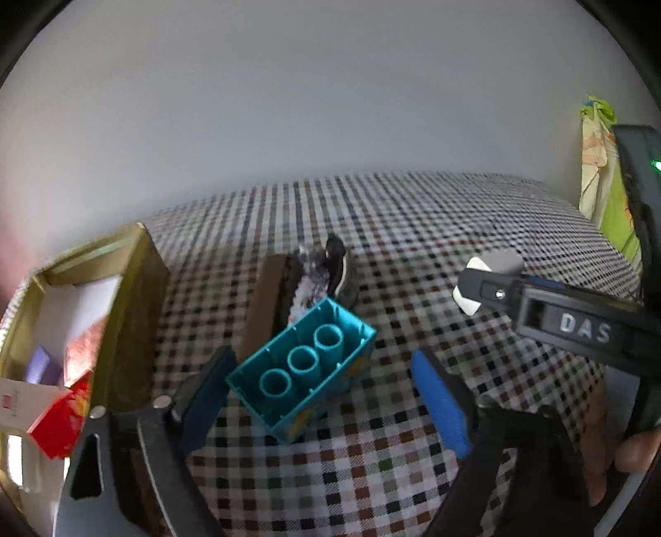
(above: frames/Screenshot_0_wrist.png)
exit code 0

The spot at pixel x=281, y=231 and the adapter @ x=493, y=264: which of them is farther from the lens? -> The spot at pixel x=281, y=231.
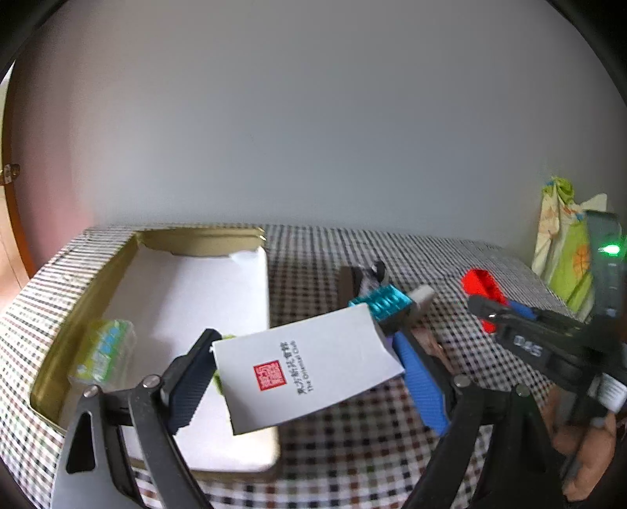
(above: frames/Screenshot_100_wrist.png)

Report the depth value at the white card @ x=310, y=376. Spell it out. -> Eighty-eight millimetres.
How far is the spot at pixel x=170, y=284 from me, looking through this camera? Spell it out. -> Two hundred sixty-two millimetres.
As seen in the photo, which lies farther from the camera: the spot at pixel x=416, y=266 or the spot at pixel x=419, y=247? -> The spot at pixel x=419, y=247.
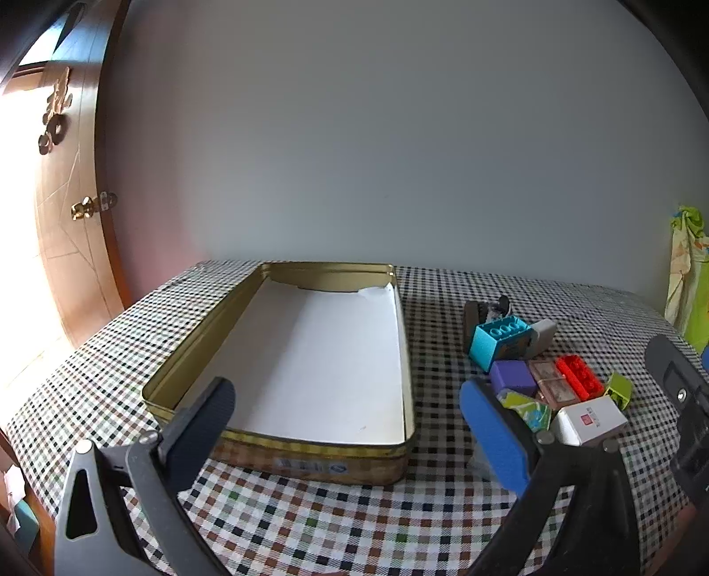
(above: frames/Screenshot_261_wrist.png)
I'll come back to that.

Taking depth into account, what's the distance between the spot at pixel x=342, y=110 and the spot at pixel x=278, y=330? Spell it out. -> Four hundred twenty-one millimetres.
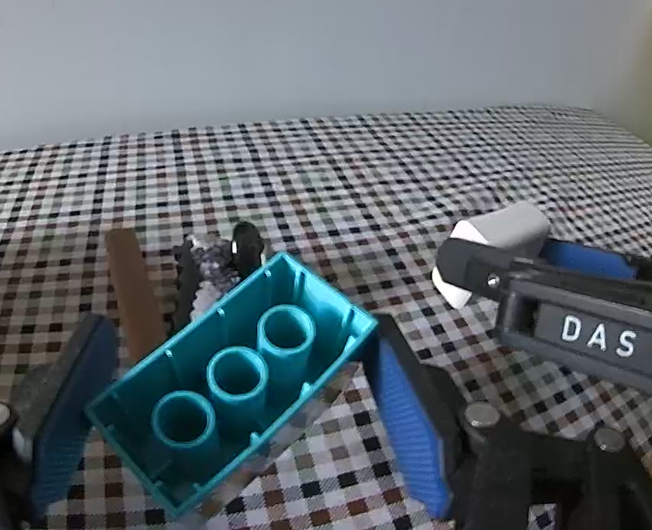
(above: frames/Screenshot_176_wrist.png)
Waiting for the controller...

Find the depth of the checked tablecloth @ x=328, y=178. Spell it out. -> Three hundred twenty-nine millimetres.
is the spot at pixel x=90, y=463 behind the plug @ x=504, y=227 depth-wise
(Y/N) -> N.
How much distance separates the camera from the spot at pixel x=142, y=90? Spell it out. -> Three hundred forty-six millimetres.
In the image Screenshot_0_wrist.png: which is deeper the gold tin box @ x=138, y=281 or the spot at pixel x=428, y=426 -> The gold tin box @ x=138, y=281.
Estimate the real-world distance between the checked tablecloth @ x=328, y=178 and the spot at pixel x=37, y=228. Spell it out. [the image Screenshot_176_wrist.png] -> Two hundred millimetres.
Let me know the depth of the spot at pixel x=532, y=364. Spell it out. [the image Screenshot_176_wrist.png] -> Two hundred eighteen millimetres.
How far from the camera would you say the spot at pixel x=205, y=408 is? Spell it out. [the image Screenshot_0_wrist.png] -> Seventy-four millimetres.
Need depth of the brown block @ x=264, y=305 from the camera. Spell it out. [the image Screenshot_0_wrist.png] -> One hundred forty-four millimetres.
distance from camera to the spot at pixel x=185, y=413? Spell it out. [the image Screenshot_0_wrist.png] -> Sixty-one millimetres.
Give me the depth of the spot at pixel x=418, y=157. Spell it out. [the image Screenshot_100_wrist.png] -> Four hundred twenty-seven millimetres.
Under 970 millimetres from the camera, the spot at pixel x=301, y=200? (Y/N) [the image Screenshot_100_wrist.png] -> Y.
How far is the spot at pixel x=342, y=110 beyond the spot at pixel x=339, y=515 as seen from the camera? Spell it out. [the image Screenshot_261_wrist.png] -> Two hundred ninety-five millimetres.
